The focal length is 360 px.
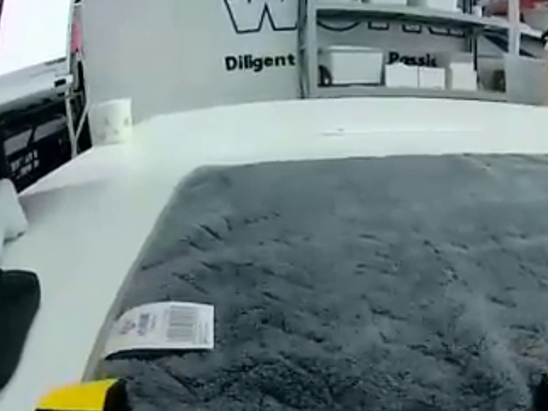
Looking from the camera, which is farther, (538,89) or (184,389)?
(538,89)

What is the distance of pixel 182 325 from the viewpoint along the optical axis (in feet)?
0.491

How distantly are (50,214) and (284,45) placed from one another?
261.1 centimetres

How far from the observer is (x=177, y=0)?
93.59 inches

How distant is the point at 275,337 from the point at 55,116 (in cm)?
285.0

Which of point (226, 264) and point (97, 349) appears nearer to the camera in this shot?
point (97, 349)

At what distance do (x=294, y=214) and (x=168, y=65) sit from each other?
2.673m

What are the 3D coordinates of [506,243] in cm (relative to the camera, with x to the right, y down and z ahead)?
(14.1, 2.2, 18.6)

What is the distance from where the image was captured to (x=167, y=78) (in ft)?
8.466

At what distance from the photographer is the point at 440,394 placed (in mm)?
100

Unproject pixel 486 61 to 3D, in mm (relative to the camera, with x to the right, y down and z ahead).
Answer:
(1754, -1271, 2499)

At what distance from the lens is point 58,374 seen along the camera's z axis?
12.6 centimetres

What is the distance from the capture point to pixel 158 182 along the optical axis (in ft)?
1.221

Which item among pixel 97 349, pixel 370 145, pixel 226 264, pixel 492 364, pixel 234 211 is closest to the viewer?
pixel 492 364

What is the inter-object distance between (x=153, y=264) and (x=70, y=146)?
2.677m

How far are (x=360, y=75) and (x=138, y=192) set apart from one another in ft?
7.584

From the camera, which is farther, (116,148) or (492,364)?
(116,148)

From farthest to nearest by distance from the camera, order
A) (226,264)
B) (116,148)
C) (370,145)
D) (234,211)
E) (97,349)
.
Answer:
(116,148) > (370,145) > (234,211) > (226,264) > (97,349)

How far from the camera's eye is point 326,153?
0.421m

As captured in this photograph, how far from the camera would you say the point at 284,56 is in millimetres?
2631

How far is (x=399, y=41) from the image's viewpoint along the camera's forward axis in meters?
2.612

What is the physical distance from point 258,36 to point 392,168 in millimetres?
2577

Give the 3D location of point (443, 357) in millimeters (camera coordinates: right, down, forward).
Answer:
(63, 58, 116)
